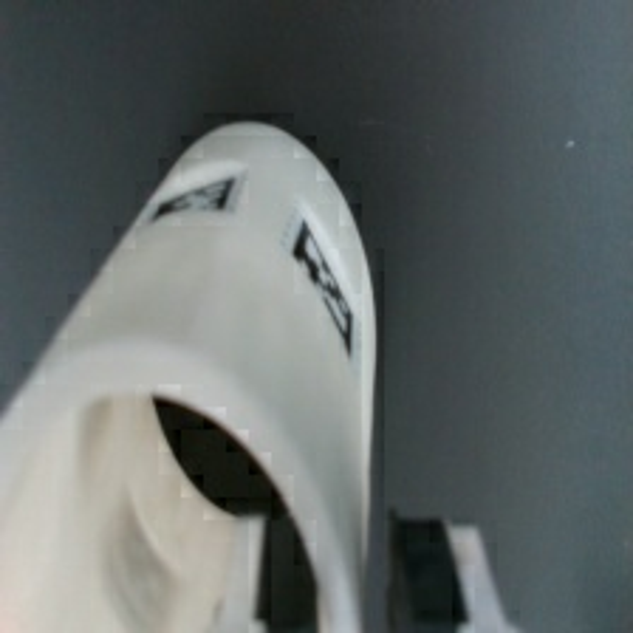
How far apart, point to point, are the point at <323, 63> and the point at <317, 128>? In millimeters, please. No need to be exact. Leave out the unit. 12
Could you estimate how far the point at <481, 346> is from the camera? In millimeters, please. No need to be exact. Leave out the unit. 167
What is the true 3D distance from the point at <210, 114> to the point at <512, 555>? In millimeters, please. No need to be exact. Leave out the unit. 150
